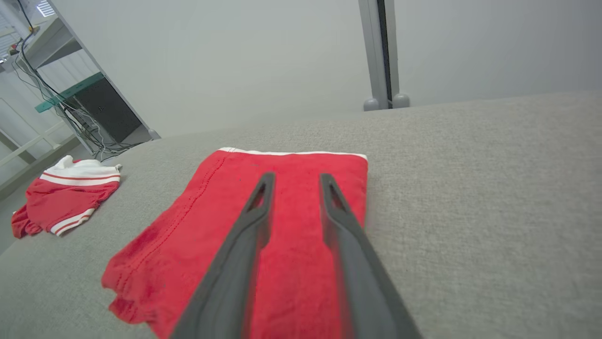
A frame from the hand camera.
### If you measured from the camera, would the spot at (417, 251) or the spot at (283, 179) be closer? Use a full sentence.
In this photo, of the spot at (417, 251) and the spot at (283, 179), the one closer to the camera is the spot at (417, 251).

### If you measured from the camera, would the spot at (66, 139) or the garment at (207, 226) be closer? Use a full sentence.
In this photo, of the spot at (66, 139) and the garment at (207, 226), the one closer to the camera is the garment at (207, 226).

### If you measured from the camera, would the spot at (450, 220) or the spot at (271, 133) be closer? Use a full sentence.
In this photo, of the spot at (450, 220) and the spot at (271, 133), the one closer to the camera is the spot at (450, 220).

### If you measured from the camera, would the spot at (455, 80) or the spot at (243, 106) be closer? Use a full sentence.
In this photo, of the spot at (455, 80) and the spot at (243, 106), the one closer to the camera is the spot at (455, 80).

### How much distance lies between the garment at (207, 226) and the spot at (455, 80), point to point? Use a full sentence.
From the garment at (207, 226) to the spot at (455, 80) it is 0.567m.

### Distance from the spot at (243, 106) to the spot at (66, 139)? Use a full sentence.
The distance separating the spot at (66, 139) and the spot at (243, 106) is roughly 2.719m.

